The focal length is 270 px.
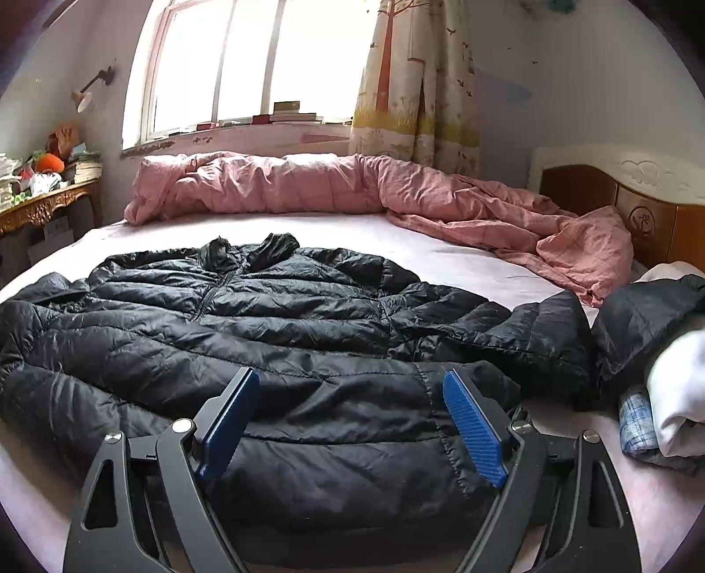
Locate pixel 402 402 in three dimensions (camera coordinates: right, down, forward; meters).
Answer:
(0.027, 0.057, 0.138)

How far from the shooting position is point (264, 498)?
83mm

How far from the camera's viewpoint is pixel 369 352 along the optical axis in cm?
23.6

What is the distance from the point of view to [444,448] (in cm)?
11.3

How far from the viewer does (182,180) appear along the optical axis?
2.324 feet

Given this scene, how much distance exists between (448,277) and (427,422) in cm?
36.7

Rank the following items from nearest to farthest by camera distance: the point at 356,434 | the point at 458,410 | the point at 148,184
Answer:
1. the point at 458,410
2. the point at 356,434
3. the point at 148,184

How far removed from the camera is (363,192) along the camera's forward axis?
0.860 meters

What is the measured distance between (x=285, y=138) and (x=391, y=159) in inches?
20.06

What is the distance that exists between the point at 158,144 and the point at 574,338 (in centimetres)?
157.7

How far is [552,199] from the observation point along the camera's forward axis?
3.246 ft

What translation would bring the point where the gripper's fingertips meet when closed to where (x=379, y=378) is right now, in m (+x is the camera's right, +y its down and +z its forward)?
(0.015, 0.010, 0.021)

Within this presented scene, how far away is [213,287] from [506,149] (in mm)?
1441

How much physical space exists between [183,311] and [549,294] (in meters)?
0.595

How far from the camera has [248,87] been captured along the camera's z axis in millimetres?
998

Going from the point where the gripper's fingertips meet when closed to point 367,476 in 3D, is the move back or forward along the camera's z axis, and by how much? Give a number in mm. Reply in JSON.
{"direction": "back", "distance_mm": 32}

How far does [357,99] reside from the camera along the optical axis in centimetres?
90.4

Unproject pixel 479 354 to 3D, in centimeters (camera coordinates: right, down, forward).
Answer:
(10.6, 4.8, 20.6)

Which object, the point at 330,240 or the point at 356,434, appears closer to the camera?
the point at 356,434

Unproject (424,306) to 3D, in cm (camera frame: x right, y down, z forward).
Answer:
(8.4, 1.1, 30.5)

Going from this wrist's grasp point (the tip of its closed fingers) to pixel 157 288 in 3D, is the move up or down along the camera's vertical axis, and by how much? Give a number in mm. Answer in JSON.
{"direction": "up", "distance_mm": 48}

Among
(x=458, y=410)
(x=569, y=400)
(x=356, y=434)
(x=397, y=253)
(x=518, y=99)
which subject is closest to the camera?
(x=458, y=410)

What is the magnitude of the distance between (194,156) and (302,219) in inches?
20.79

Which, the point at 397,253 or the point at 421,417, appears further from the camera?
the point at 397,253

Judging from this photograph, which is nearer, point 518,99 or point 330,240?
point 330,240

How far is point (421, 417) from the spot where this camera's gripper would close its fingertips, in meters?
0.045

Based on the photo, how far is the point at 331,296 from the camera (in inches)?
12.33
